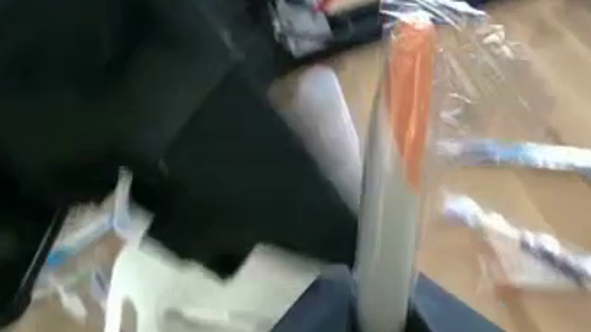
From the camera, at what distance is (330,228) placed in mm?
130

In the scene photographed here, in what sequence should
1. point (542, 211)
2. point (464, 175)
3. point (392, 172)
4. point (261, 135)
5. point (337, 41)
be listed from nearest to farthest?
point (392, 172), point (261, 135), point (542, 211), point (464, 175), point (337, 41)

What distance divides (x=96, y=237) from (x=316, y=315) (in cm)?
51.1

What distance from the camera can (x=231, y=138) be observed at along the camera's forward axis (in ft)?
0.361

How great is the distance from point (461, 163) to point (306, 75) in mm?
243

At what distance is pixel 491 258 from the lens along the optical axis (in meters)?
0.407

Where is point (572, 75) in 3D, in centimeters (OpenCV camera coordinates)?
(26.0, -8.5, 52.8)

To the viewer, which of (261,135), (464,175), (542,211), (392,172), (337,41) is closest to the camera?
(392,172)

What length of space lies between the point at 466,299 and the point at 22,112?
34.0 centimetres

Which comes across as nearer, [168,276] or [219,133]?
[219,133]

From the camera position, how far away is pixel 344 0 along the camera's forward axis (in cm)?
73.6

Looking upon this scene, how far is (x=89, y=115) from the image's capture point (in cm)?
11.8

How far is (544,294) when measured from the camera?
37.4 centimetres

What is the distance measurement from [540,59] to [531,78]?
0.033 meters

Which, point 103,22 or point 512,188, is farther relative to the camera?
point 512,188

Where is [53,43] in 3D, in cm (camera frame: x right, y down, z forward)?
(-4.7, -2.4, 11.7)

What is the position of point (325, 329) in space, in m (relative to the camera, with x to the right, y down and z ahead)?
(0.004, 0.022, 0.076)

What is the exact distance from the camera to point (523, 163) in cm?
46.4

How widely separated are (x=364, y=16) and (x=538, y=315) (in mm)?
434

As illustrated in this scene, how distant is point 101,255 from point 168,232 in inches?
15.58

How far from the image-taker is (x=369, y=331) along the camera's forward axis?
8.2 cm

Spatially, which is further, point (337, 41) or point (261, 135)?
point (337, 41)

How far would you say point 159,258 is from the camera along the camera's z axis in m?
0.428
